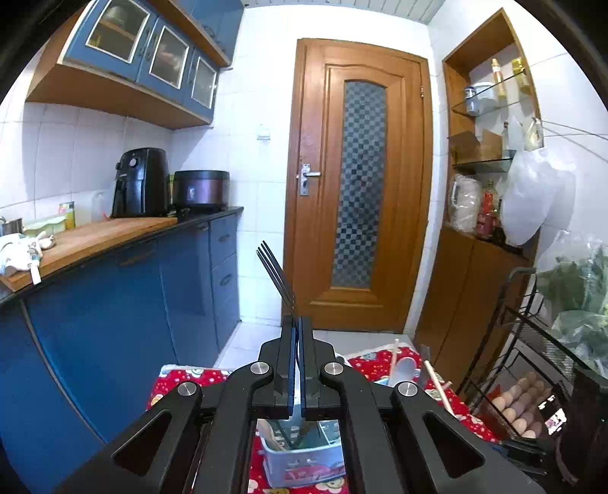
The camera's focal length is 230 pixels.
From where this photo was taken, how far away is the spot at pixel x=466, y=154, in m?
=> About 0.893 meters.
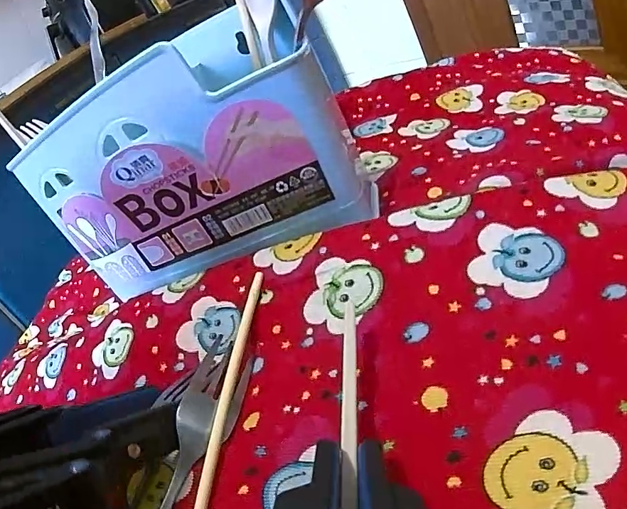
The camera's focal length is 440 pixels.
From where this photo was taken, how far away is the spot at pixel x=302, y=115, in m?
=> About 0.203 meters.
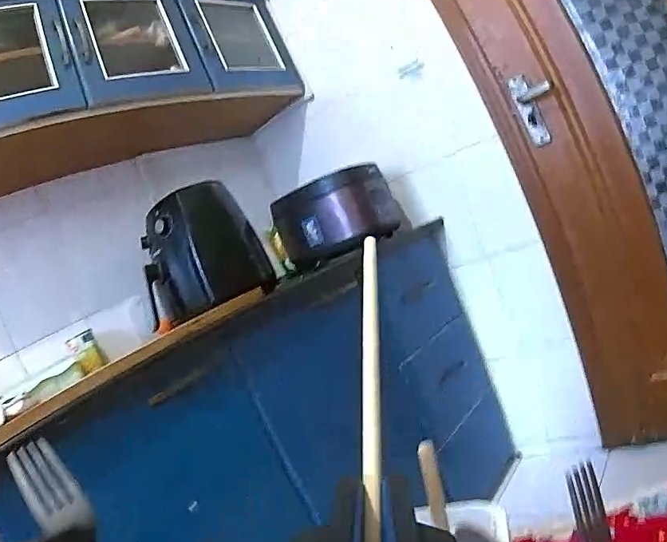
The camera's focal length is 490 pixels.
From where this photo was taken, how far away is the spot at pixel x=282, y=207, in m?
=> About 1.261 meters.
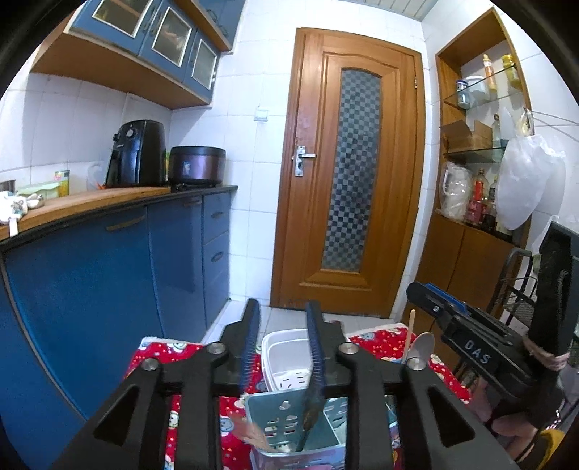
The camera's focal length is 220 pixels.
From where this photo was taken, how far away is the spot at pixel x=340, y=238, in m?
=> About 1.327 meters.
